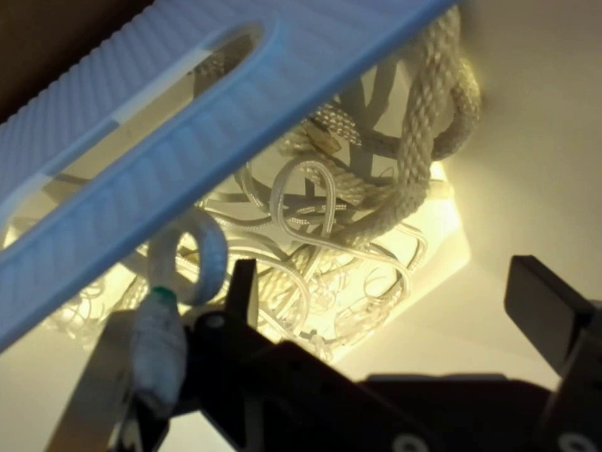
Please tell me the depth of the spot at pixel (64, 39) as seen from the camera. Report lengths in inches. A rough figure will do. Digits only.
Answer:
8
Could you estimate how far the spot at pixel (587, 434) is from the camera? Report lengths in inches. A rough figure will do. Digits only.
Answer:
3
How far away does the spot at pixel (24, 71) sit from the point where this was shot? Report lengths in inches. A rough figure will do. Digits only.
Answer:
8
